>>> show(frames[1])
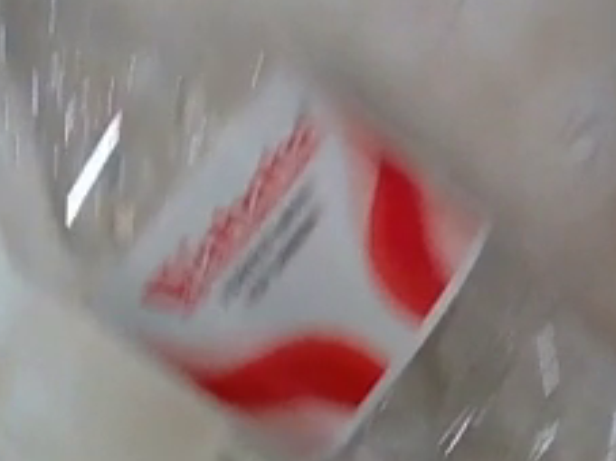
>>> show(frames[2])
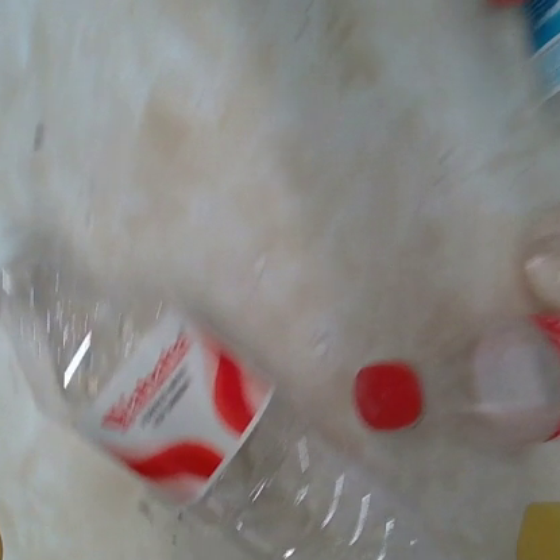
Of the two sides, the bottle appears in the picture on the left.
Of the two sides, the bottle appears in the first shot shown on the left.
